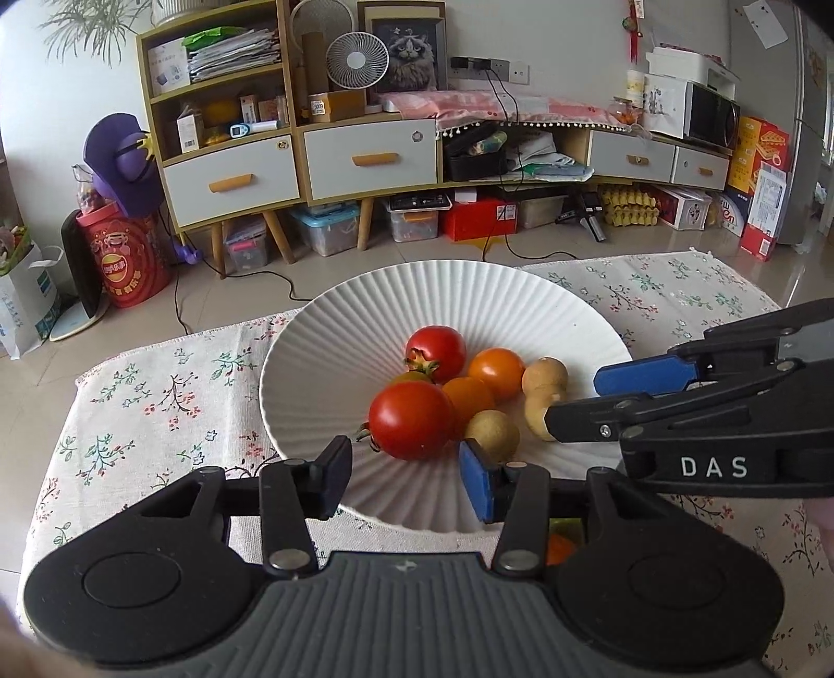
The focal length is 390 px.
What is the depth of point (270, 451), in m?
0.21
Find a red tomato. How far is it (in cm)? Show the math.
Pixel: (436, 349)
Edges: (409, 338), (463, 365)
Size in pixels = sqrt((463 - 409)^2 + (365 - 338)^2) = 60 px
Actual size: about 3.5 cm
Distance from the camera = focal length * actual size / size in pixels = 390 * 3.5 / 60 = 22.8 cm
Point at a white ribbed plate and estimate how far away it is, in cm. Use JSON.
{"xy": [337, 354], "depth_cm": 23.5}
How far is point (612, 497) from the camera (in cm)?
8.4
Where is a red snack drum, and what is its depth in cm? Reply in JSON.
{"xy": [125, 250], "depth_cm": 90.0}
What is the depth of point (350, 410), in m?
0.21
